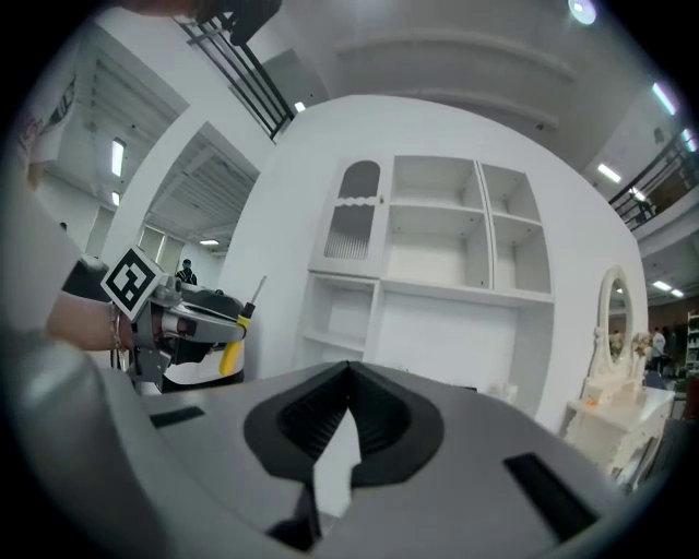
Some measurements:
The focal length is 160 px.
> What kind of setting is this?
A large indoor space with high ceilings
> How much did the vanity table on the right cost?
I can't tell the vanity table's price from the photo.
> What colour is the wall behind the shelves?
The wall behind the shelves is white.
> Now find how far point x=372, y=354 is from the screwdriver located at x=234, y=352. Say it as you would aloud.
fifty-four centimetres
> Which of these two is further from the camera: point x=384, y=170, the screwdriver located at x=234, y=352?
point x=384, y=170
